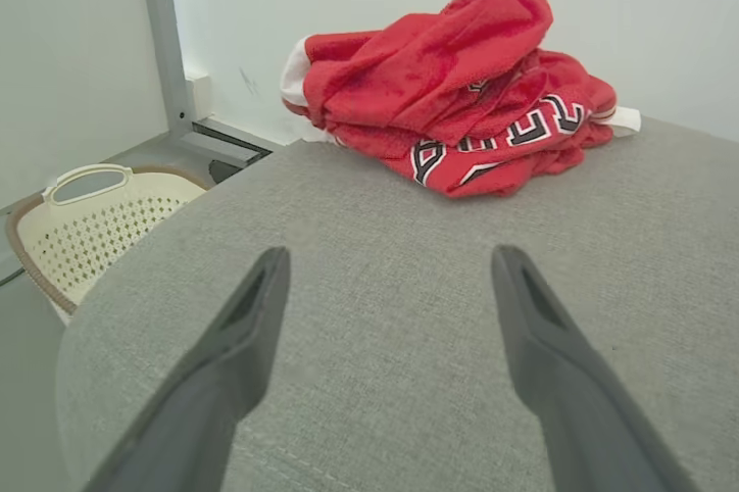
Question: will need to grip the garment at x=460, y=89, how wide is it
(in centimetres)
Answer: Just about 12.9 cm.

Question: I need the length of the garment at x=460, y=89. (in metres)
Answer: Around 0.194 m long.

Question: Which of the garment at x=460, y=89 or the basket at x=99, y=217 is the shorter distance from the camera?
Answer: Going with the garment.

